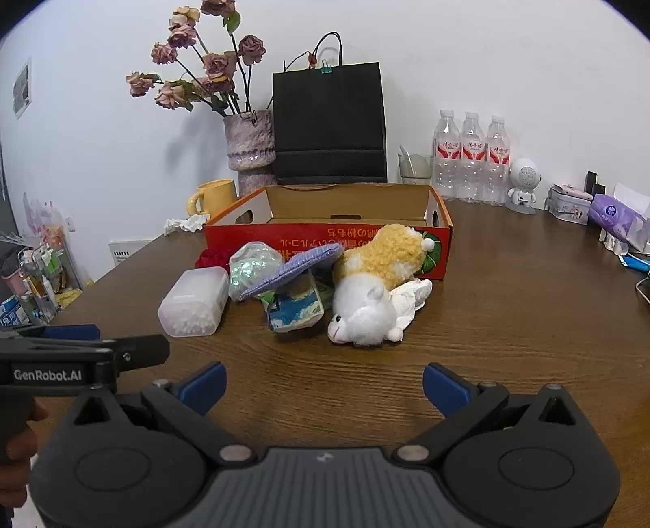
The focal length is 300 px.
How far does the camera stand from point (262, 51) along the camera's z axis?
490 millimetres

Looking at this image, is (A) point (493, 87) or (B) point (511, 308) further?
(A) point (493, 87)

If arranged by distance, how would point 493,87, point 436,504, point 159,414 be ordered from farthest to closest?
1. point 493,87
2. point 159,414
3. point 436,504

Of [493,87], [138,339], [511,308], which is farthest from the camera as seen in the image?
[493,87]

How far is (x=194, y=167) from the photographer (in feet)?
2.824

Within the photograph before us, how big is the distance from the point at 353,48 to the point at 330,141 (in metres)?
0.277

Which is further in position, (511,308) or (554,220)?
(554,220)

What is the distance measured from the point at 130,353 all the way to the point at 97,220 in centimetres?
144.3

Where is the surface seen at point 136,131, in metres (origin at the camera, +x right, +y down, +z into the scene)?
(-0.696, -0.590, 0.833)

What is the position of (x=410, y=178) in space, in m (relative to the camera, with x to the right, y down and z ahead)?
(0.204, -0.275, 0.679)

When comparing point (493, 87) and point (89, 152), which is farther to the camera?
point (89, 152)

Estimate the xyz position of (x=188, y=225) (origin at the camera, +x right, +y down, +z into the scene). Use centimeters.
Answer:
(-30.4, -14.7, 60.6)

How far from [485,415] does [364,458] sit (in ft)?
0.121

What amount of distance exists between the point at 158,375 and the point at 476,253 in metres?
0.455

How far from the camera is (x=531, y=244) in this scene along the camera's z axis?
44.7 centimetres

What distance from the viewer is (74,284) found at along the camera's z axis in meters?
1.444

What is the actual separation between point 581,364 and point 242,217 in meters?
0.531

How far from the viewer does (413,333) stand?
28.8 centimetres

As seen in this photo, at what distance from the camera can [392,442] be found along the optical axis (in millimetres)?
193

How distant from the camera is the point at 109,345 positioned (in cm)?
12.6

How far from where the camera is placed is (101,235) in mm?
1159

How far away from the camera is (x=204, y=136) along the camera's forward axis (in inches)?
31.38

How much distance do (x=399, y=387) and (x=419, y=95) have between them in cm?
68.4
